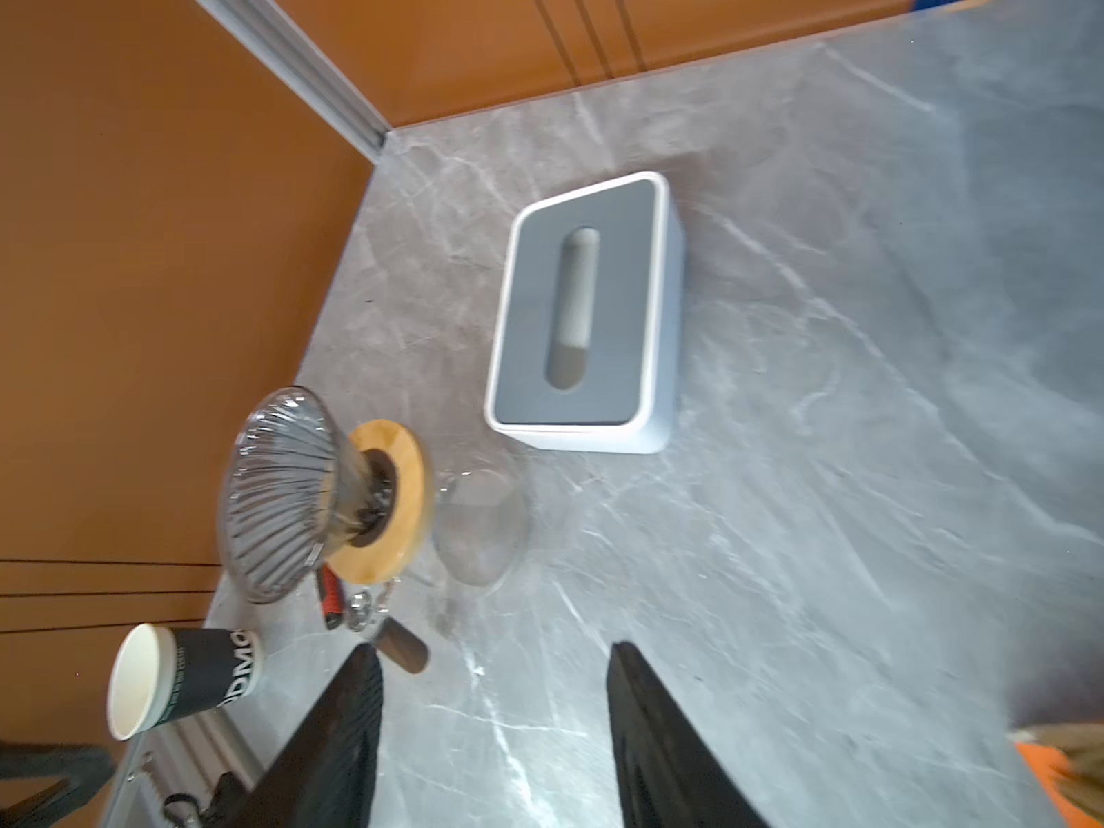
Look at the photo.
the dark paper cup width, estimated ... 3.3 inches
